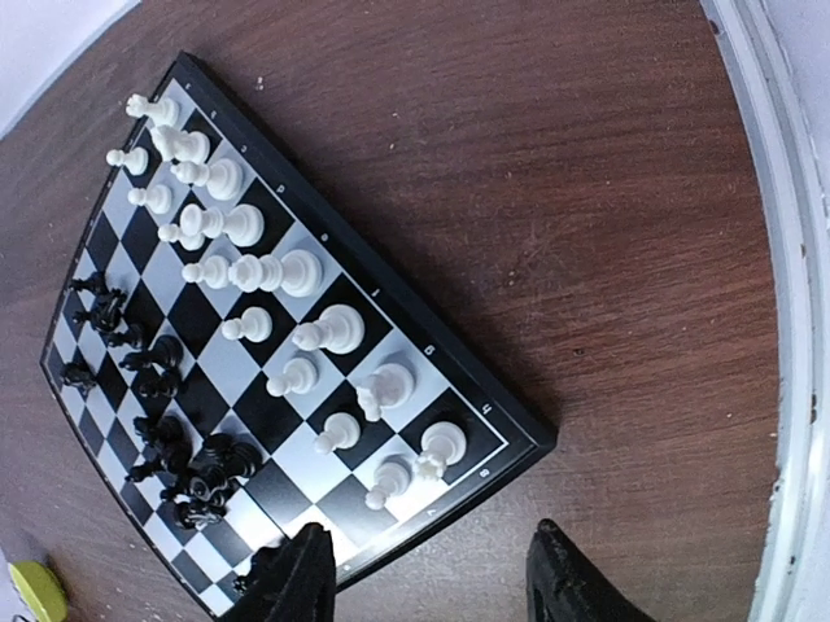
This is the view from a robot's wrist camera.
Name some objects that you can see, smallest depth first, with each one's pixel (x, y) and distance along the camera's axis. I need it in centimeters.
1. white chess piece: [391, 385]; 16.1 cm
2. white chess piece: [444, 445]; 16.3 cm
3. chessboard: [322, 449]; 16.3 cm
4. white chess piece: [340, 329]; 16.9 cm
5. white chess piece: [300, 272]; 17.1 cm
6. white chess piece: [171, 143]; 17.2 cm
7. white chess piece: [392, 478]; 17.3 cm
8. white chess piece: [341, 430]; 17.7 cm
9. white chess piece: [244, 226]; 17.9 cm
10. white chess piece: [300, 375]; 17.9 cm
11. white chess piece: [222, 179]; 18.3 cm
12. white chess piece: [254, 324]; 18.5 cm
13. white chess piece: [170, 233]; 18.8 cm
14. white chess piece: [213, 271]; 19.3 cm
15. white chess piece: [165, 112]; 19.3 cm
16. white chess piece: [157, 198]; 20.1 cm
17. white chess piece: [136, 161]; 20.5 cm
18. black chess piece: [134, 336]; 21.3 cm
19. black chess piece: [78, 375]; 23.8 cm

